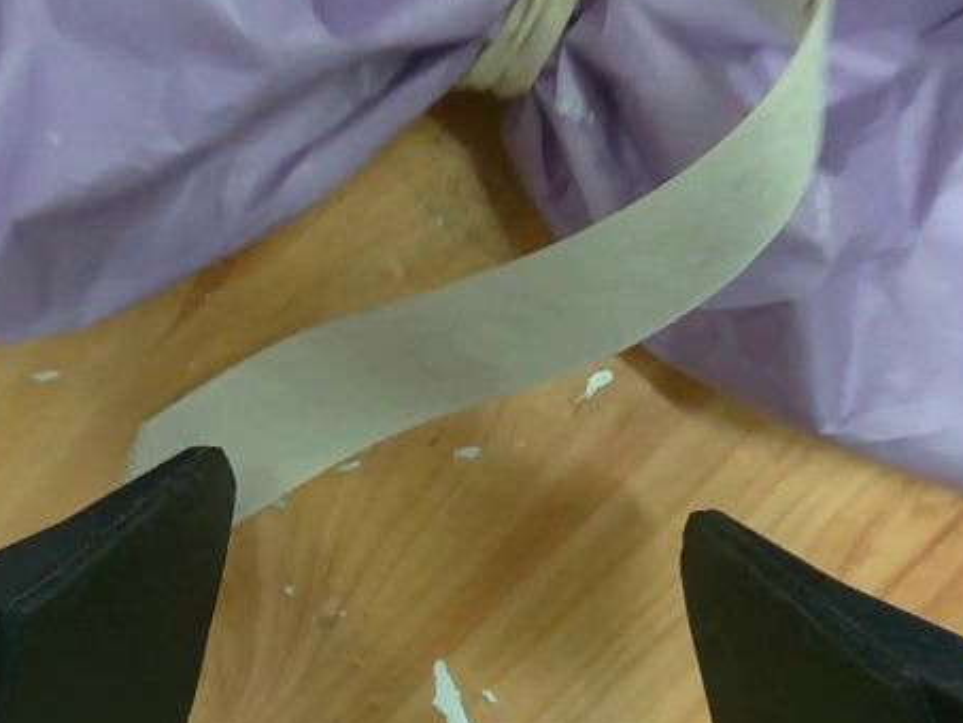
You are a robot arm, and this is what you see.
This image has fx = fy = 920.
**Question:** does the gripper's pointing line pass within 1 cm of the cream ribbon @ (447, 351)
**Answer:** No

